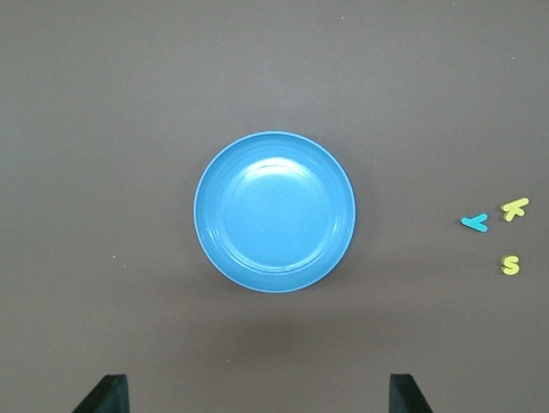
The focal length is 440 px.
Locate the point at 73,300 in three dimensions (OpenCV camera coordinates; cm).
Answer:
(-26.4, 12.4, 58.3)

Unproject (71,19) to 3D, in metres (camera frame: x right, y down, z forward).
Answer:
(-0.250, -0.229, 0.554)

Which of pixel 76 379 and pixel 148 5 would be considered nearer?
pixel 148 5

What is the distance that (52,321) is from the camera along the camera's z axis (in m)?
0.59

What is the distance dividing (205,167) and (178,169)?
3.5 centimetres

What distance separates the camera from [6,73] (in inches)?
22.15

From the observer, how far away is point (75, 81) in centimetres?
56.0

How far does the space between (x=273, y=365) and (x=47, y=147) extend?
1.329 ft

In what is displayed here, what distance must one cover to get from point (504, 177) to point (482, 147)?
0.05 metres

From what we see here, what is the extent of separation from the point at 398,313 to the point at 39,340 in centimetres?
47.7

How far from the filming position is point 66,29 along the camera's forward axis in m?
0.56

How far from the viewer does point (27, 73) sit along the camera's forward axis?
56.1 cm

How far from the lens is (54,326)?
58.7 cm

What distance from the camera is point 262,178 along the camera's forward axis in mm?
553

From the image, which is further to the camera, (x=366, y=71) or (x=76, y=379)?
(x=76, y=379)

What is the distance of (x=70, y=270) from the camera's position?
580 millimetres

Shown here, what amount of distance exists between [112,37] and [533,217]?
57.7cm

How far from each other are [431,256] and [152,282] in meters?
0.36

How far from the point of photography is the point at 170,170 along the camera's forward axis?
0.56 metres

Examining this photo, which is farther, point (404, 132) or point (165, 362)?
point (165, 362)

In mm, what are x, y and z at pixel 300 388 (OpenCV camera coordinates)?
(34, 242, 580)
